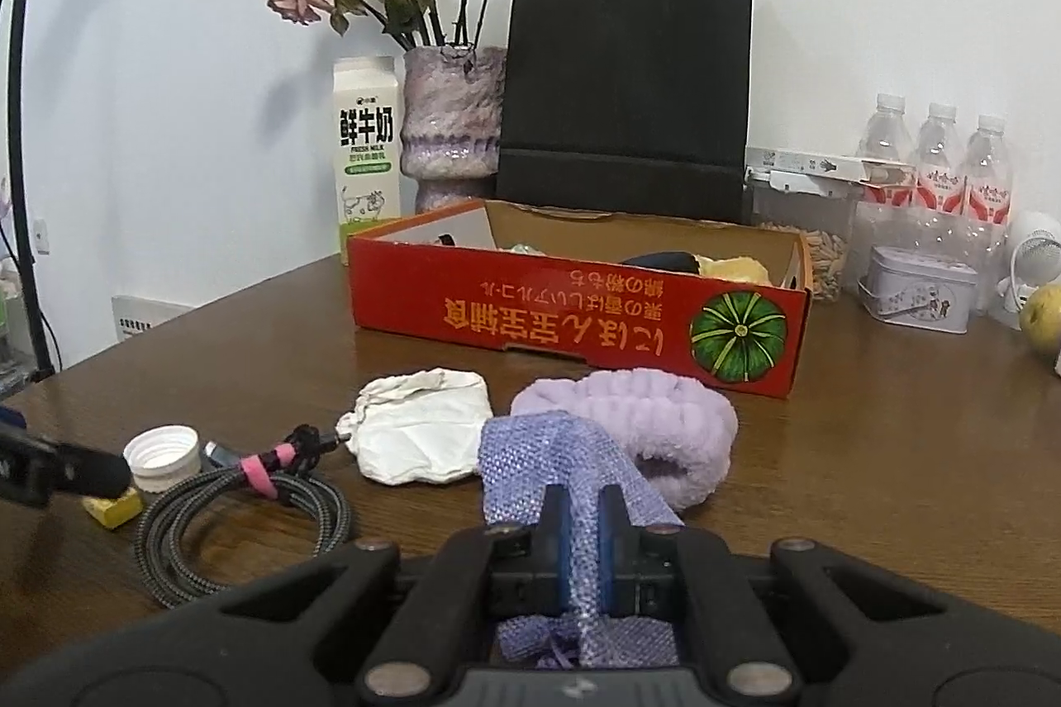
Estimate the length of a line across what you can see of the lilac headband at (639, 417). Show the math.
Physical size ~ 7.4 cm
Endpoints: (573, 379), (728, 470)
Size in the image = sqrt((728 - 573)**2 + (470 - 379)**2) = 180 px
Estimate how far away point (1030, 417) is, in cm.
34.9
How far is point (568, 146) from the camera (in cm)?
59.1
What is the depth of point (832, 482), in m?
0.278
